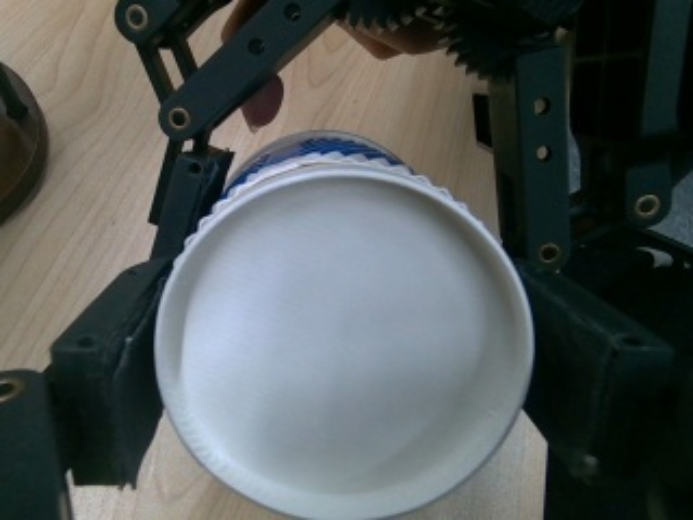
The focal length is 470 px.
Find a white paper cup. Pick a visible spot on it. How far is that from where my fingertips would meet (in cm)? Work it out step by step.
Where the fingertips would meet: pixel (329, 286), depth ~ 11.2 cm
White paper cup: pixel (345, 341), depth ~ 7.1 cm
Forward = object depth - fingertip depth = 7.1 - 11.2 = -4.1 cm
Right of the fingertips ~ -0.2 cm
Down from the fingertips ~ 0.6 cm
Total distance = sqrt(forward**2 + right**2 + down**2) = sqrt((-4.1)**2 + (-0.2)**2 + 0.6**2) = 4.1 cm
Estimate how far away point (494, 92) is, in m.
0.101
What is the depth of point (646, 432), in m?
0.064
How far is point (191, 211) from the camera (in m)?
0.104
